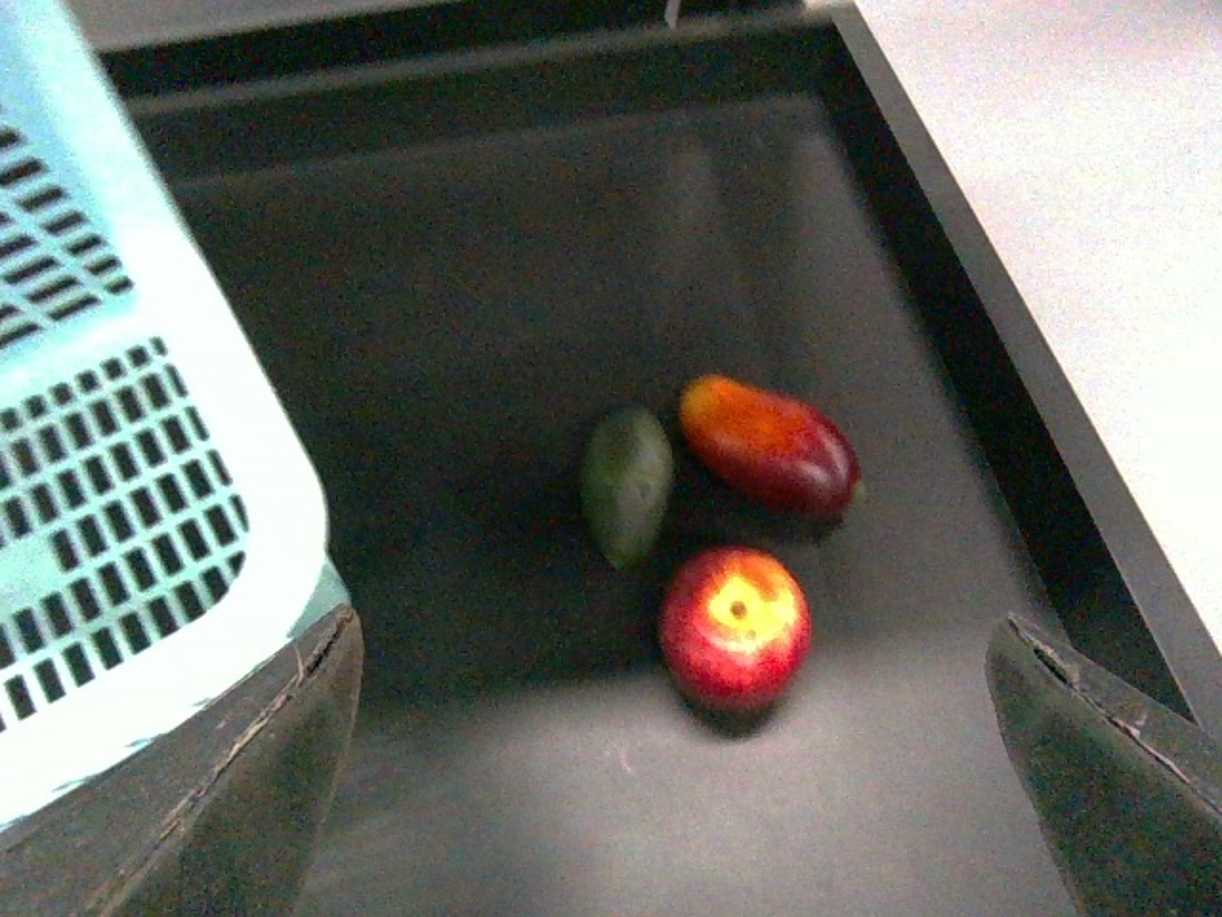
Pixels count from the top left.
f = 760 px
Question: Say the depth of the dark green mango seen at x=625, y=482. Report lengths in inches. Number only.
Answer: 17

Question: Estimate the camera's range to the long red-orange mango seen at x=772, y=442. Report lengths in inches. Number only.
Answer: 18

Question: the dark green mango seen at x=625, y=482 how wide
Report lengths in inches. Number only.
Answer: 2

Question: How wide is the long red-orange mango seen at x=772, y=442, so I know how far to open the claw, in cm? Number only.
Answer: 6

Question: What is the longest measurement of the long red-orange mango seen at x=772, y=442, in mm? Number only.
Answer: 113

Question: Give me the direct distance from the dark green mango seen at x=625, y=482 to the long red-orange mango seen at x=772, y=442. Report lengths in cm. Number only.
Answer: 9

